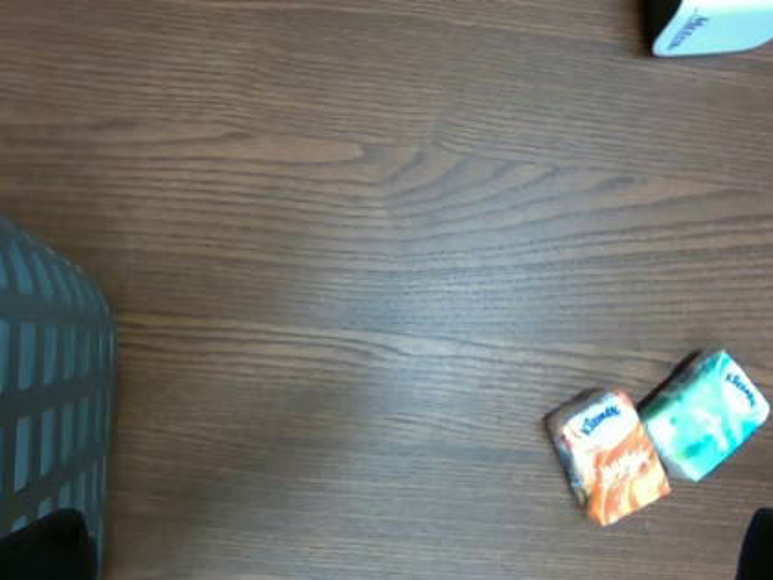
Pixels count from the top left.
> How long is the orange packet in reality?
7.8 centimeters
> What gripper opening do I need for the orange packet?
5.5 centimeters
